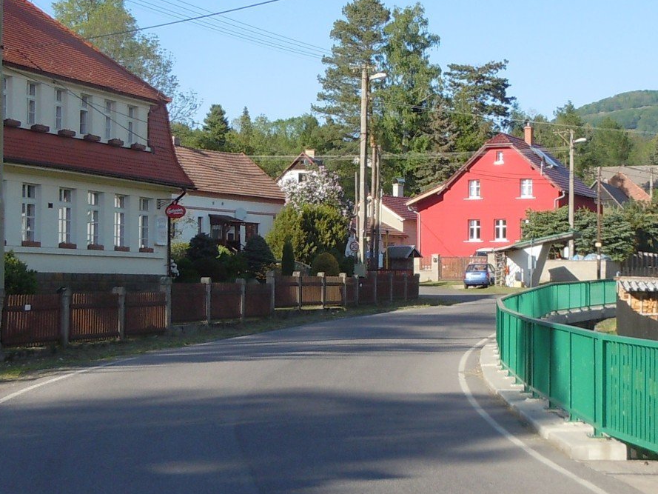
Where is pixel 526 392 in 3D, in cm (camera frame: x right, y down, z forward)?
(278, 204, 1751)

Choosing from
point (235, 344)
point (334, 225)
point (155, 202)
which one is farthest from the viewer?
point (334, 225)

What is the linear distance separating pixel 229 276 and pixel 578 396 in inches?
1383

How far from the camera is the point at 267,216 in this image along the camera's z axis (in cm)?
7096

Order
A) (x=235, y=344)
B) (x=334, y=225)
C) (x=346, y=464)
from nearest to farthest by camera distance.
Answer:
(x=346, y=464), (x=235, y=344), (x=334, y=225)

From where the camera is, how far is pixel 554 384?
15119 millimetres

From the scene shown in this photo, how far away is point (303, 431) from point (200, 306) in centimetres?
2133

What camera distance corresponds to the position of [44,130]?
122 ft

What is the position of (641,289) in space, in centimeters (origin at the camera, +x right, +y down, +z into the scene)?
(881, 119, 3502)

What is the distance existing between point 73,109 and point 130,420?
26220 millimetres

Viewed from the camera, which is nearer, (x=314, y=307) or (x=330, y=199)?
(x=314, y=307)

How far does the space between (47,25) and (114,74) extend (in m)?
2.96

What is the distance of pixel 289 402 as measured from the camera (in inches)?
641

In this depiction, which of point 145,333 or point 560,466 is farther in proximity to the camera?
point 145,333

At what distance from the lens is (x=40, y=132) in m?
37.2

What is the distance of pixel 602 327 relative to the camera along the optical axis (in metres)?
36.6

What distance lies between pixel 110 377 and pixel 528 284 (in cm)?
4411

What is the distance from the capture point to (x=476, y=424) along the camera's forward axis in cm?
1480

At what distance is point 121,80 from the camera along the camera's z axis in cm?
4243

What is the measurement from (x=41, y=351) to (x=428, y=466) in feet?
53.1

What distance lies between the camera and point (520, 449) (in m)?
12.9

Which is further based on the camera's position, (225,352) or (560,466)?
(225,352)

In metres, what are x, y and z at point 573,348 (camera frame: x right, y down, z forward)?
(2.71, 1.12, 13.75)
